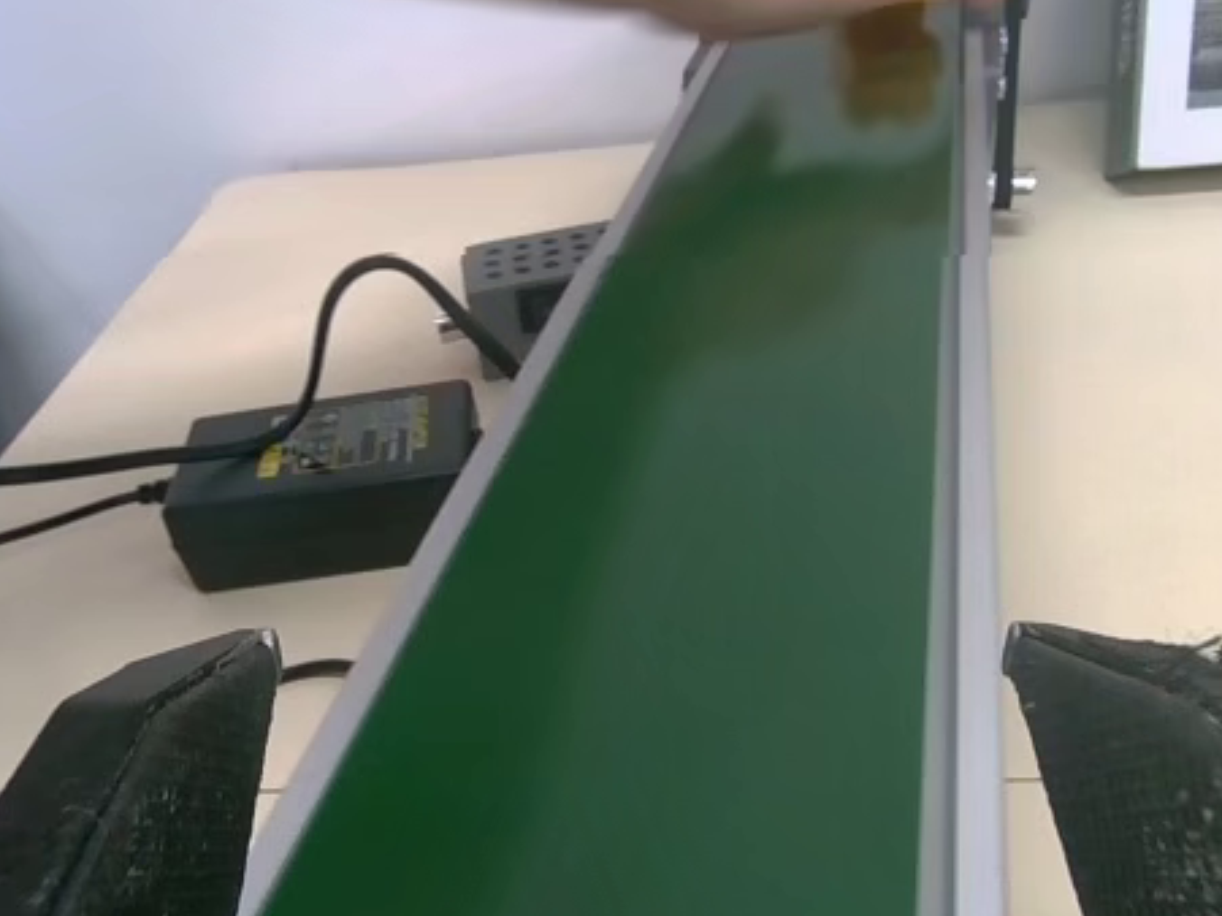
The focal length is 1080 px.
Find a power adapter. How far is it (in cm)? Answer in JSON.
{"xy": [337, 500], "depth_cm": 32.6}
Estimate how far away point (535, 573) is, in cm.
19.5
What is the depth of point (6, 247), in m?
0.682
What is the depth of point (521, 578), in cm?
19.4
